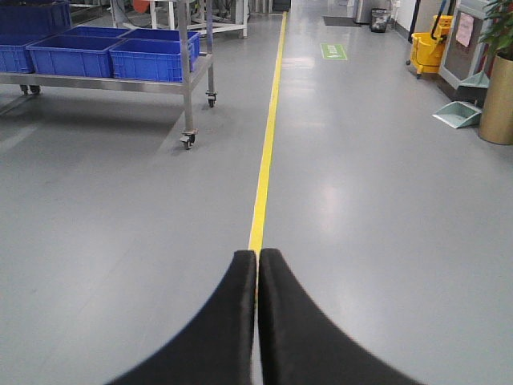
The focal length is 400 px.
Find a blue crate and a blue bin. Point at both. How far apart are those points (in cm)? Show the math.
Blue crate: at (59, 55), depth ≈ 224.3 cm
Blue bin: at (138, 59), depth ≈ 222.8 cm
Difference in the image plane ≈ 44.4 cm
Depth difference = 224.3 - 222.8 = 1.5 cm
Distance = √(difference in the image plane² + depth difference²) = √(44.4² + 1.5²) = 44.4 cm
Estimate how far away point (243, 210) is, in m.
1.87
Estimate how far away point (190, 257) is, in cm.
158.4
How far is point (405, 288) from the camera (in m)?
1.49
